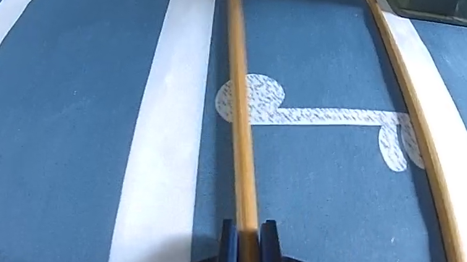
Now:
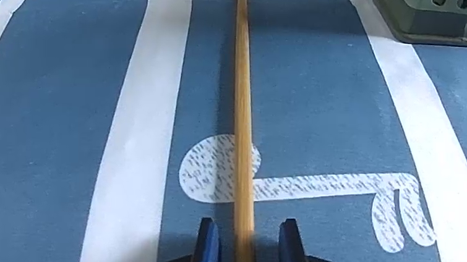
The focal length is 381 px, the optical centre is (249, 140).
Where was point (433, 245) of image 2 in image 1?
[431, 169]
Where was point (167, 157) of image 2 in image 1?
[204, 90]
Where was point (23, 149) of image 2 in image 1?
[67, 82]
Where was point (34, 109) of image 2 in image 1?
[76, 50]
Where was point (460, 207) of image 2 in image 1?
[452, 144]
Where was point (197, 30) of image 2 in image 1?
out of view
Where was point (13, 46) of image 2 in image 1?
[50, 1]
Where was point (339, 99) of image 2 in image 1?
[347, 54]
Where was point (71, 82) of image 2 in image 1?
[110, 30]
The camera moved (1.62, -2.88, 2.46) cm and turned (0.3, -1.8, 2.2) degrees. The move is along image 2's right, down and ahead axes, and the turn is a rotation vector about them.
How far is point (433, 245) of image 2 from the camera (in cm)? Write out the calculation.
In image 1: (431, 169)
Lens distortion: too large to triangulate
Depth ≈ 12.8 cm
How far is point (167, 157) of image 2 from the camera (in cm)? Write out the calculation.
In image 1: (204, 90)
Lens distortion: small
Corrected for the turn = (204, 90) rotated by (-0.3, 1.8, -2.2) degrees = (214, 94)
Shift in y = 94 - 157 = -63 px
Pixels from centre = 94 - 140 = -46 px
Depth = (focal length · move down - pixels from centre · move ahead) / shift = (381 · (-2.88) - (-46) · 2.46) / (-63) = (-1097.28 - (-113.16)) / (-63) = -984.12 / (-63) = 15.6 cm
